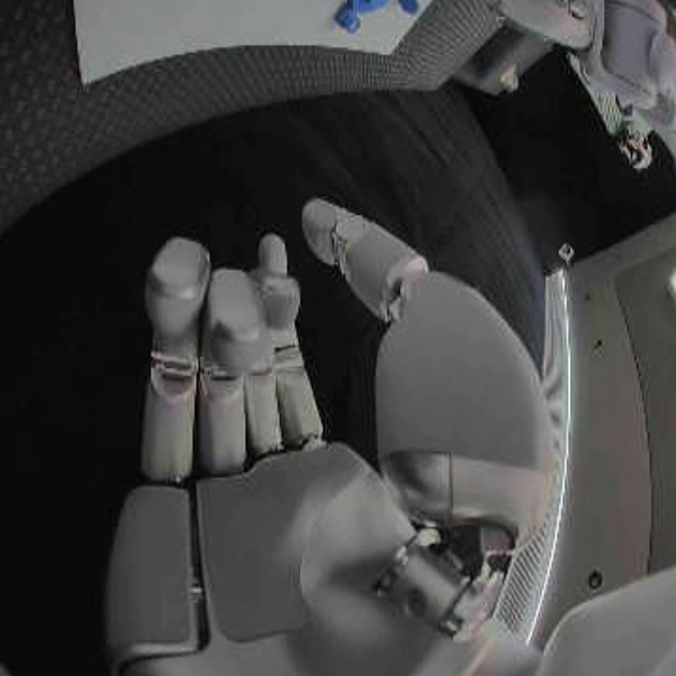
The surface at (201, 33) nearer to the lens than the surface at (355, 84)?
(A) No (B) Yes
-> B
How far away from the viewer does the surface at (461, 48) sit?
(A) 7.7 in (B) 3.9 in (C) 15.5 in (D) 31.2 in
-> C
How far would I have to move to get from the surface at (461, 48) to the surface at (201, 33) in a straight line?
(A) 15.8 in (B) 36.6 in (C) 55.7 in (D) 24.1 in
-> D
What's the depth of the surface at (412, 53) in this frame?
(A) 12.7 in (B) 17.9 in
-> A
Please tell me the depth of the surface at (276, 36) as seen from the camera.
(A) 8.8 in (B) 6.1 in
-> B
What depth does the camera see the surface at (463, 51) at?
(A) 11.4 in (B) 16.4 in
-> B
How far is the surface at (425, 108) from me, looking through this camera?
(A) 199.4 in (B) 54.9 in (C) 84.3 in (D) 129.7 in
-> B
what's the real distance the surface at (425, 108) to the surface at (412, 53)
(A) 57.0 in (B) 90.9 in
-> A
